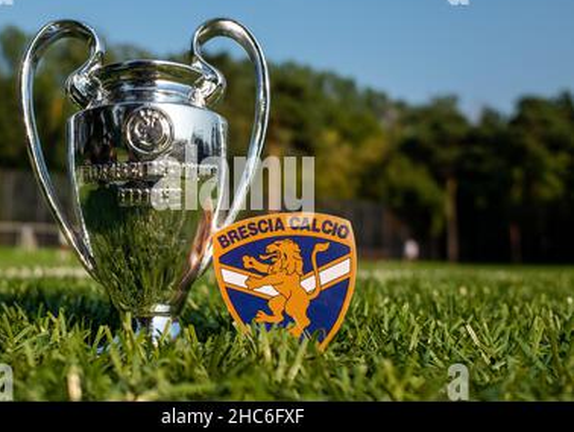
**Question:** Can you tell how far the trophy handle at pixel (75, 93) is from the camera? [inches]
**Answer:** Approx. 17.9 inches

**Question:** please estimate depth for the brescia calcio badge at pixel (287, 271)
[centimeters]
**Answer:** Approx. 42.5 centimeters

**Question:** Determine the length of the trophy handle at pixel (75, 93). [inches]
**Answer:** Approx. 4.7 inches

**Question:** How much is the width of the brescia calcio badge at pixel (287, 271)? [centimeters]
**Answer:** Approx. 6.3 centimeters

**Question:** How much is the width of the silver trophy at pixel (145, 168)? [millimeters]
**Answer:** Approx. 124 millimeters

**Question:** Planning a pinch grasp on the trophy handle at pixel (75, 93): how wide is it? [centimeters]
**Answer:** Approx. 3.2 centimeters

